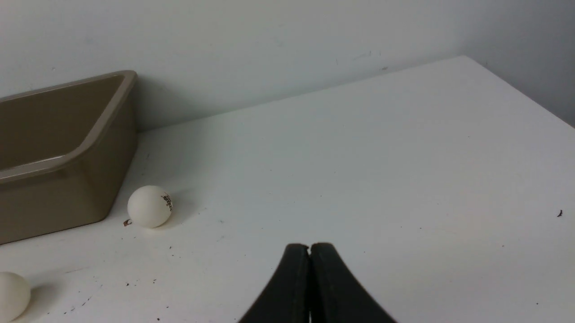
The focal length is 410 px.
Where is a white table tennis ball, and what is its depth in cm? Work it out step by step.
Location: (150, 201)
Endpoints: (150, 185), (150, 227)
Apparent span = 227 - 185 = 42 px
Real span ≈ 4.0 cm
Depth = focal length * real span / apparent span = 410 * 4.0 / 42 = 39.0 cm
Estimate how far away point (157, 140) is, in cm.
55.1
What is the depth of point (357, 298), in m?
0.085
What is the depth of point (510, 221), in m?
0.320
